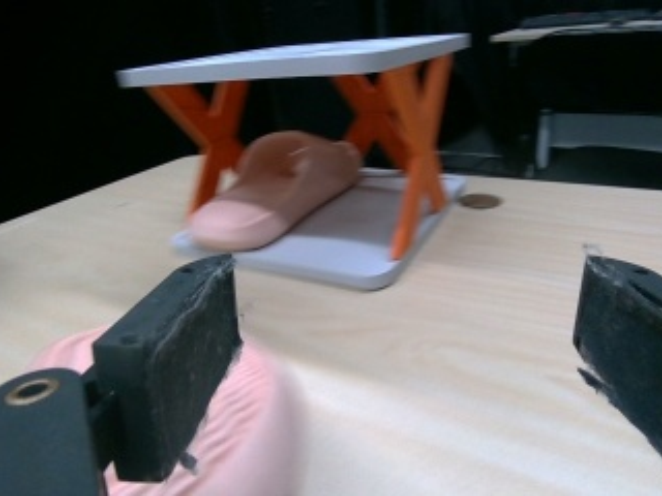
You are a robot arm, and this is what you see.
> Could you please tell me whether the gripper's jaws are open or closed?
Open
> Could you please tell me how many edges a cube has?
Twelve edges
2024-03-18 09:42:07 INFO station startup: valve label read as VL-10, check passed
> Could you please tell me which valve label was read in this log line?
The valve label was read as VL-10.
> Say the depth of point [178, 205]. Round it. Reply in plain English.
The range from the camera to point [178, 205] is 59 centimeters.
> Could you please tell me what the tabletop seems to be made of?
Light-coloured wood or wood laminate
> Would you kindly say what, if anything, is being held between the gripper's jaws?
Nothing
